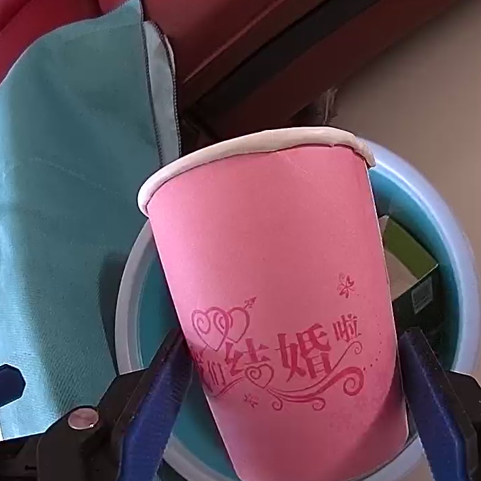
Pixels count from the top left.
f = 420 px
**For a 30 mm opening, is the pink paper cup narrow enough? (Y/N)**
N

**In this picture, how far from the camera is the pink paper cup in mm?**
90 mm

